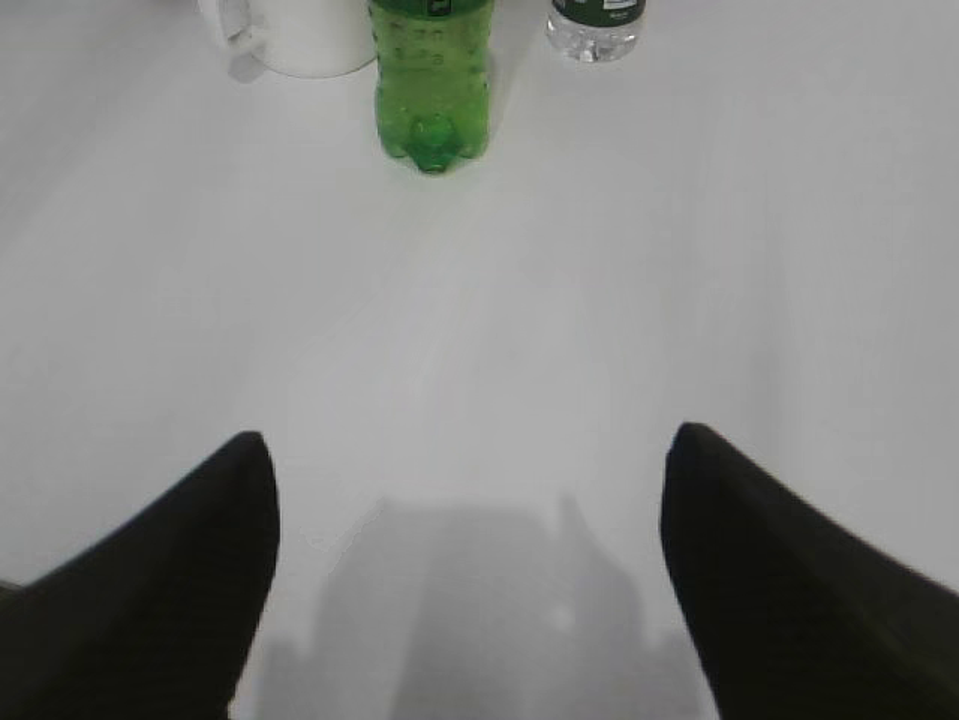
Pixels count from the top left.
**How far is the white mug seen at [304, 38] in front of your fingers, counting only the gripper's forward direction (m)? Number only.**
0.335

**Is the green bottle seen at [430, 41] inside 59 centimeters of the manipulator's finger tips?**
yes

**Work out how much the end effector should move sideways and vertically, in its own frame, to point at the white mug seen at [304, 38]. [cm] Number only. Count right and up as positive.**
(-8.6, 5.2)

